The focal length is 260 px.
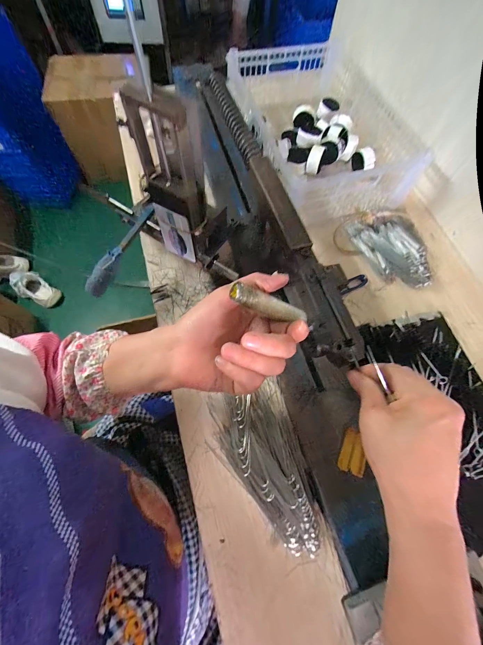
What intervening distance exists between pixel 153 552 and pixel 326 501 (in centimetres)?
21.5

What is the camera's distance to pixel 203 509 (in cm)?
34.2

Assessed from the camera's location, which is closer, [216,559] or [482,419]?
[216,559]

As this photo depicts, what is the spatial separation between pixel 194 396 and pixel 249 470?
127 millimetres

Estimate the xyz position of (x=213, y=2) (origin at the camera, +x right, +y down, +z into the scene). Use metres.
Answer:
(-0.185, -2.136, 1.747)

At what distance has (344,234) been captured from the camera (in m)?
0.50

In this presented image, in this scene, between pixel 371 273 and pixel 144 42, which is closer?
pixel 371 273

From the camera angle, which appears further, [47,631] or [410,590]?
[410,590]

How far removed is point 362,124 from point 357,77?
0.479ft

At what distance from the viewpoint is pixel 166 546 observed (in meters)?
0.24

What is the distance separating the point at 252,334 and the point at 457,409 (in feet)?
0.53

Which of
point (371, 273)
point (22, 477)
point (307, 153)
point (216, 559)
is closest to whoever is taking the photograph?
point (22, 477)

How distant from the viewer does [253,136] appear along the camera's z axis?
1.842 ft

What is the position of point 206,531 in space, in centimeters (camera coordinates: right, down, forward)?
(-4.4, 26.6, 33.4)

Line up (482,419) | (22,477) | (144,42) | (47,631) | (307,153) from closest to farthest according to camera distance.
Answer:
(47,631), (22,477), (482,419), (307,153), (144,42)

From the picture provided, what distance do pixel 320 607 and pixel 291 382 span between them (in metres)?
0.27

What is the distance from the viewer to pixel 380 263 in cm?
50.4

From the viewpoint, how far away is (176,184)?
12.20 inches

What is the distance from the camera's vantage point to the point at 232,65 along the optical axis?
1.809 ft

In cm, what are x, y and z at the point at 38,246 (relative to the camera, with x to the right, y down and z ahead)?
(-90.6, -33.9, 116.6)

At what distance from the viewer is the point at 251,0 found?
1.52m

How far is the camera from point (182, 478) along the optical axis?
377 millimetres

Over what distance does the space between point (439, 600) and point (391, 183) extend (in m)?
0.56
